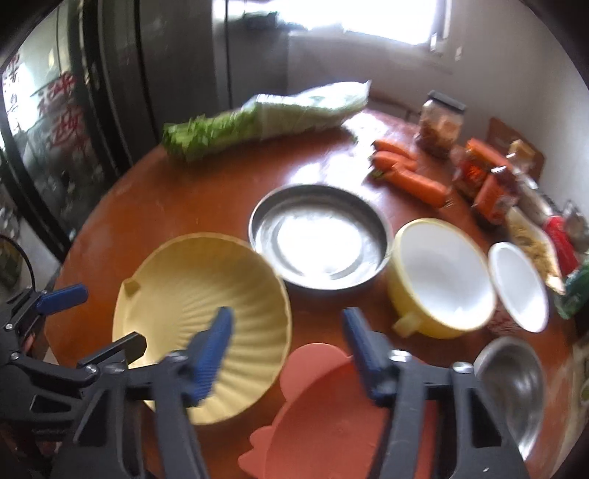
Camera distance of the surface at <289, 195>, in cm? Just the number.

25.1

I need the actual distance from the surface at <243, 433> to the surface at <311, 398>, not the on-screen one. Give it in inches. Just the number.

2.3

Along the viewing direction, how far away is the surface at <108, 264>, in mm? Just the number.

198

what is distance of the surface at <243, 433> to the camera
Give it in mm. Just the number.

120

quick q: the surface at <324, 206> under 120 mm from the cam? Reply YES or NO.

NO.

